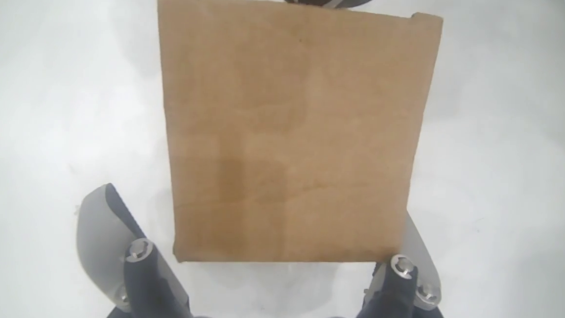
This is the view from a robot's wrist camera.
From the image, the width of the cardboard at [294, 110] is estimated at 79 mm.
